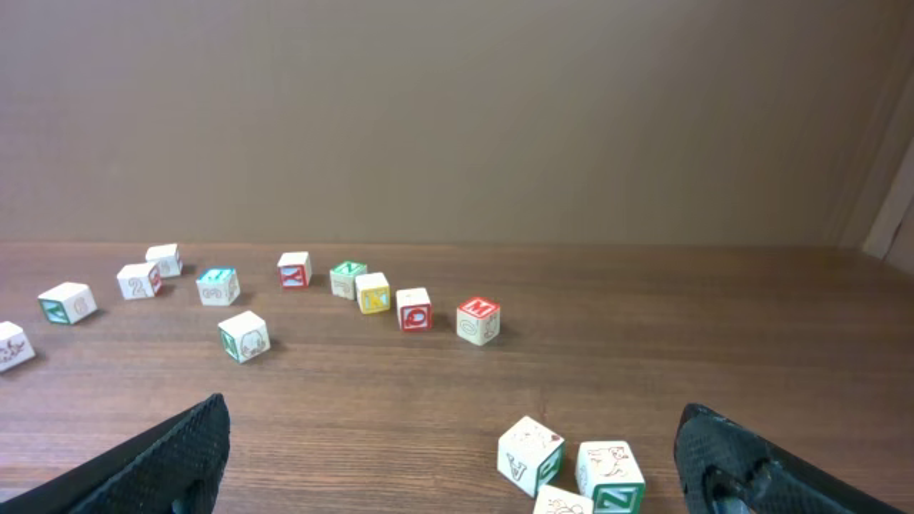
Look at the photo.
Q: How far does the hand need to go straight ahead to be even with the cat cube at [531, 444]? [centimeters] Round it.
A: around 14 centimeters
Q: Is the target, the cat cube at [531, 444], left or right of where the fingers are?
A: right
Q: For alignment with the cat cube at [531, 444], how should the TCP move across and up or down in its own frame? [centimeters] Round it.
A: right 5 centimeters / down 16 centimeters
